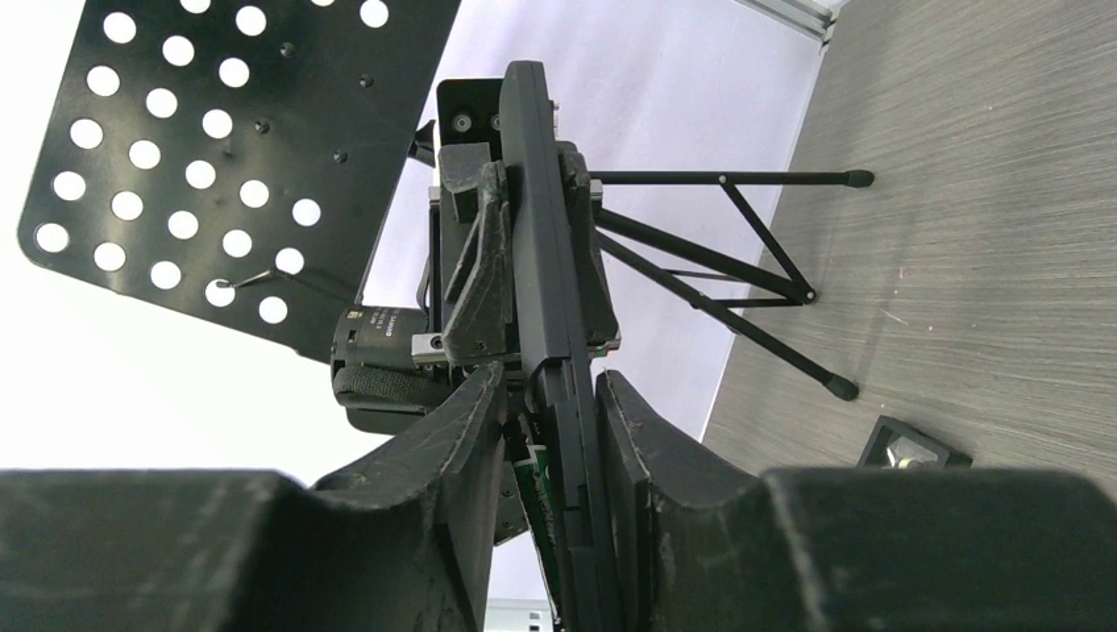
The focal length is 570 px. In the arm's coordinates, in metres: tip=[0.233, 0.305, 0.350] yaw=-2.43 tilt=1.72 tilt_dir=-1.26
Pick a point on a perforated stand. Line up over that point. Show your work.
Perforated stand: at (331, 71)
Where the gripper would land: right of the picture
Gap right in the picture: about -0.012 m
Gap up in the picture: about 0.367 m
Picture right, in the arm's axes = (cos(yaw), sin(yaw)) = (cos(-2.43), sin(-2.43)) = (-0.757, -0.653)
Picture up, in the arm's axes = (-sin(yaw), cos(yaw)) = (0.653, -0.757)
Move = gap right * picture right + gap up * picture up = -0.012 * (-0.757, -0.653) + 0.367 * (0.653, -0.757) = (0.249, -0.270) m
Goal = tip + move = (0.233, 0.305) + (0.249, -0.270) = (0.482, 0.035) m
Length of the move = sqrt(0.249^2 + (-0.270)^2) = 0.367 m
Already lined up (within 0.02 m)? 0.367 >= 0.02, so no
